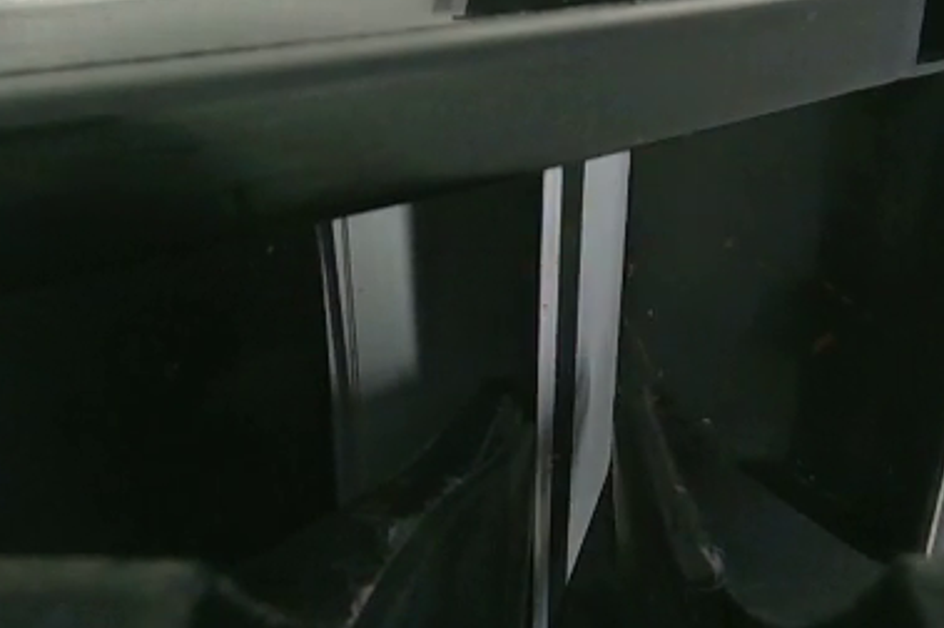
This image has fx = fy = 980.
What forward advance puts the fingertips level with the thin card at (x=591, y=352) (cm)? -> 1.3
